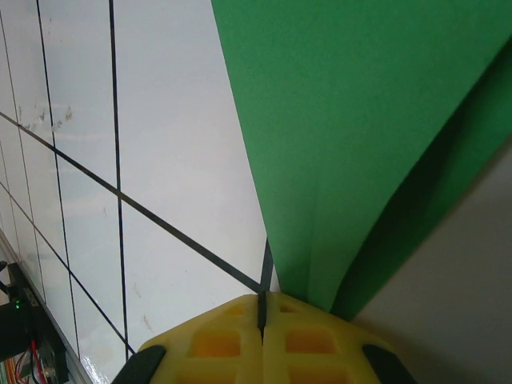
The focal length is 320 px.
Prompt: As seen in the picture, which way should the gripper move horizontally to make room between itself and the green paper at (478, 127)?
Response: Left

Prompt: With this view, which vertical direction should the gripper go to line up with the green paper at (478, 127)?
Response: Up

